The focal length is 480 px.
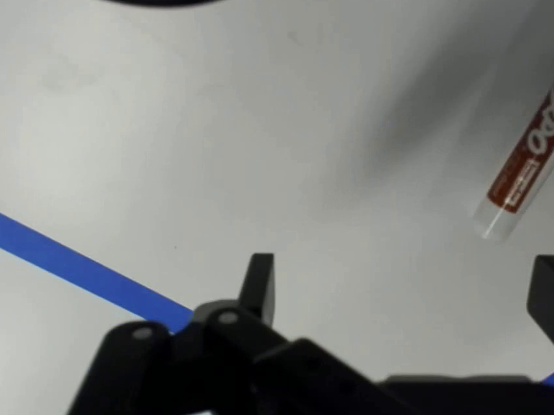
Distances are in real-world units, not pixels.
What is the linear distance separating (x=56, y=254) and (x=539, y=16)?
0.26m

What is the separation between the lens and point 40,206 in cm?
25.3

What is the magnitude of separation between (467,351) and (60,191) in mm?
239

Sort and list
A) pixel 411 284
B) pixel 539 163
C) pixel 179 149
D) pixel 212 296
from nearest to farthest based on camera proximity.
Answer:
pixel 539 163 < pixel 179 149 < pixel 411 284 < pixel 212 296

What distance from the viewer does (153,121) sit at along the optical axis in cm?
22.0

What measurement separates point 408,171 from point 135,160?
12.8 centimetres

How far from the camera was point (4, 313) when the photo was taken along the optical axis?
0.978ft

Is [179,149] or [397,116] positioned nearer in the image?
[397,116]

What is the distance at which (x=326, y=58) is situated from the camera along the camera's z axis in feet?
0.64

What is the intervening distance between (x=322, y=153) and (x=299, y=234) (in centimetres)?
4.7

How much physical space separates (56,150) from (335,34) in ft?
0.46

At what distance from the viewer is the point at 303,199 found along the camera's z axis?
23.0 cm

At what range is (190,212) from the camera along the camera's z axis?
24.3cm

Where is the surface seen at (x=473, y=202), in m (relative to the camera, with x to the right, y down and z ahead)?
(0.093, -0.003, 0.220)

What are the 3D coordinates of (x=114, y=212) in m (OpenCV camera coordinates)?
(-0.082, 0.002, 0.249)

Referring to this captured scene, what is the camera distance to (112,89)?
21.5 centimetres

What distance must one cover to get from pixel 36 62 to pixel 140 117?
0.05 metres

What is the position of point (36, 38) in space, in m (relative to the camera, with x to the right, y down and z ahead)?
(-0.100, -0.070, 0.208)

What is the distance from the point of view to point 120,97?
216 millimetres

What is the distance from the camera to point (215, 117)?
215 millimetres

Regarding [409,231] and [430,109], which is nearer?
[430,109]

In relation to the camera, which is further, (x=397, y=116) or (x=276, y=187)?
(x=276, y=187)

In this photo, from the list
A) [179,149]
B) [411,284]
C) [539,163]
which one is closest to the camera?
[539,163]
